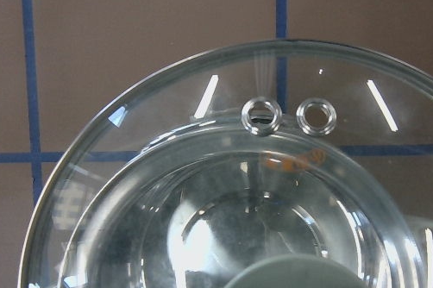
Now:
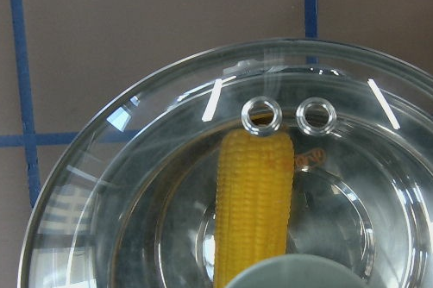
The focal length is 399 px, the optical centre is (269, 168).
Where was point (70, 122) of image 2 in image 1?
[70, 142]
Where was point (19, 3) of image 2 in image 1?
[31, 39]
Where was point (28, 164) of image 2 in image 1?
[33, 178]
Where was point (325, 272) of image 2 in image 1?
moved
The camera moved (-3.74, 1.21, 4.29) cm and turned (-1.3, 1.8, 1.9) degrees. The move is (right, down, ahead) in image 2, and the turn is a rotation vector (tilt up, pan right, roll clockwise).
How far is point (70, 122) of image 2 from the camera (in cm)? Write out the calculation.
In image 1: (70, 142)
Lens distortion: small
With the camera's turn undone = (70, 142) rotated by (1.3, -1.8, -1.9) degrees = (53, 139)
Shift in x = 53 - 70 = -17 px
Pixels from centre = 53 - 269 = -216 px
Depth = (focal length * move right - pixels from centre * move ahead) / shift = (399 * (-3.74) - (-216) * 4.29) / (-17) = (-1492.26 - (-926.64)) / (-17) = -565.62 / (-17) = 33.3 cm
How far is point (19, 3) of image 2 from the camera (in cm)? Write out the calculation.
In image 1: (31, 39)
Lens distortion: small
With the camera's turn undone = (31, 39) rotated by (1.3, -1.8, -1.9) degrees = (7, 35)
Shift in y = 35 - 3 = 32 px
Pixels from centre = 35 - 168 = -133 px
Depth = (focal length * move down - pixels from centre * move ahead) / shift = (399 * 1.21 - (-133) * 4.29) / 32 = (482.79 - (-570.57)) / 32 = 1053.36 / 32 = 32.9 cm
